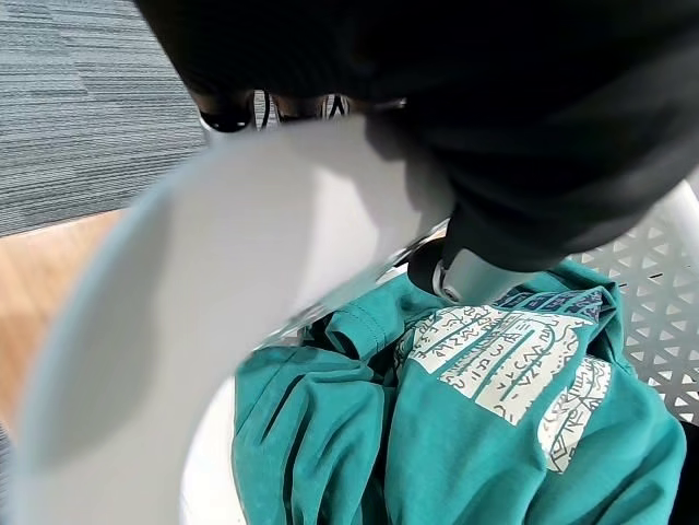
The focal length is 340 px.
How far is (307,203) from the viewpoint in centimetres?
6.6

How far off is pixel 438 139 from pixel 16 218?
725 mm

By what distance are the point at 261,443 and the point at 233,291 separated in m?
0.112

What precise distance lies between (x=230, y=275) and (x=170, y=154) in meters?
0.774

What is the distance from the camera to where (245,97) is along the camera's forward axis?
0.237ft

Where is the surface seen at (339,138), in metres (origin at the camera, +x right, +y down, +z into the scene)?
(-0.004, -0.028, 0.065)

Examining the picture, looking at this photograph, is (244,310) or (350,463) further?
(350,463)

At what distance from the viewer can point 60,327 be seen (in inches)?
1.95

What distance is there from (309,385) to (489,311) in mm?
106

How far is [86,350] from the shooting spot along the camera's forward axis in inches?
1.97

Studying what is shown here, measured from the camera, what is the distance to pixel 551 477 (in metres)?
0.140

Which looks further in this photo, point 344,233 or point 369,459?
point 369,459

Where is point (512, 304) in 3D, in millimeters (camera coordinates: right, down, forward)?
(87, 13, 191)

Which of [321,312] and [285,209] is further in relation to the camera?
[321,312]

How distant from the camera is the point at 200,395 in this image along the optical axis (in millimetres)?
60

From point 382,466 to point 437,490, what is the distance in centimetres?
2.6

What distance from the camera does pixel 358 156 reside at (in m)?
0.067

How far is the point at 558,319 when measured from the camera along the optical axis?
17.8cm

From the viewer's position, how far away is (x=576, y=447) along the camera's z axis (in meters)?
0.147

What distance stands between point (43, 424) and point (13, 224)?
69.4cm

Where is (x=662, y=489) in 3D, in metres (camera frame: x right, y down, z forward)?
(0.130, 0.089, 0.142)

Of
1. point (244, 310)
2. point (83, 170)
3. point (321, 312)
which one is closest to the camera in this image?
point (244, 310)

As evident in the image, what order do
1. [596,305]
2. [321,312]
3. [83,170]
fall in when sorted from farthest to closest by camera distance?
1. [83,170]
2. [596,305]
3. [321,312]
